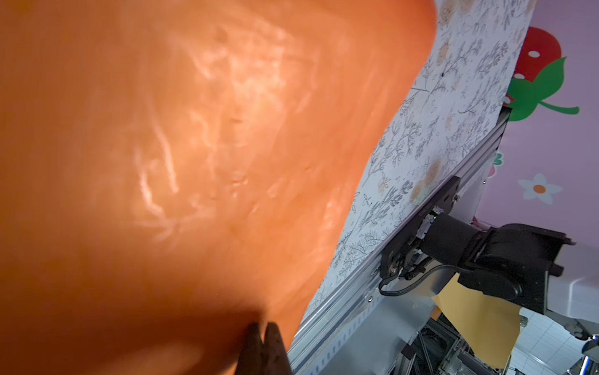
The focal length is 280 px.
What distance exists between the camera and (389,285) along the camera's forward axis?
464mm

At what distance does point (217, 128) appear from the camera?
48mm

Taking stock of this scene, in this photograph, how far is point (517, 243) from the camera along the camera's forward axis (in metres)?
0.363

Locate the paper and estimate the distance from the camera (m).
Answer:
(133, 129), 0.041 m

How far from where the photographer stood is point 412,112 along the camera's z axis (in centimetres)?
29.7

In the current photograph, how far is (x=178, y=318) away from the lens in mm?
65

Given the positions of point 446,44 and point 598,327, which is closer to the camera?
point 446,44

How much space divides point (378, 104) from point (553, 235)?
389mm

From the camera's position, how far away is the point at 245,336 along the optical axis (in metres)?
0.086

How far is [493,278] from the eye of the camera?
37.3 cm

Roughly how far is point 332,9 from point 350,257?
11.69 inches

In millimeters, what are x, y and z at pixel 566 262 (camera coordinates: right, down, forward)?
(274, 71, 337)

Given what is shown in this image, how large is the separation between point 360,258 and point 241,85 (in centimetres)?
32.7

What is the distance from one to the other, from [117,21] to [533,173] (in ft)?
2.520

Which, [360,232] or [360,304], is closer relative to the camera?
[360,232]

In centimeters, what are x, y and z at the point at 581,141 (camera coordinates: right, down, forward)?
(48.1, -7.7, 55.6)

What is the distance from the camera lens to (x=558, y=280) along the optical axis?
335mm

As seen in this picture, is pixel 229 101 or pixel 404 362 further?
pixel 404 362
